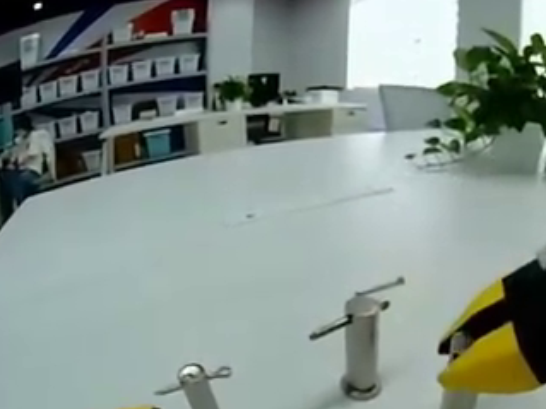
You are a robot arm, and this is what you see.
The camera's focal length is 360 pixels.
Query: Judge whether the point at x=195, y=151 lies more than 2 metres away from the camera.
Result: yes
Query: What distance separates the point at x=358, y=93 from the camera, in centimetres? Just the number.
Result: 403.2
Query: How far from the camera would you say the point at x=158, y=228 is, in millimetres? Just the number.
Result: 511
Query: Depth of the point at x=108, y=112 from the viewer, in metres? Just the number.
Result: 4.626
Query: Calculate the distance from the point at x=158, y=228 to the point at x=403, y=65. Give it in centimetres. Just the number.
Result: 363.7
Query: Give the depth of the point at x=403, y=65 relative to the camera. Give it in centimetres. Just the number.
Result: 346.8
